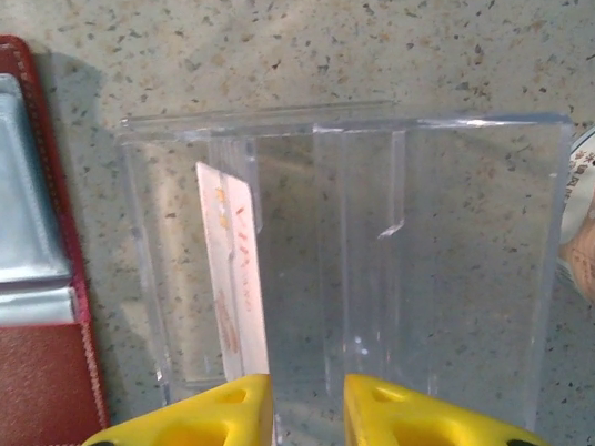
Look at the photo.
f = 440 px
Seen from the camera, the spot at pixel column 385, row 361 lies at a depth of 17.5cm.
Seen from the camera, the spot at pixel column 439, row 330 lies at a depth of 17.1cm.
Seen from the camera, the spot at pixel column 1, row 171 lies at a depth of 14.0cm.
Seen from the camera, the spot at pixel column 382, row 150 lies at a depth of 15.1cm.
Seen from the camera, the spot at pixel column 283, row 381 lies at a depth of 17.7cm.
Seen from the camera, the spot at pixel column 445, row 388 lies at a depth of 17.9cm.
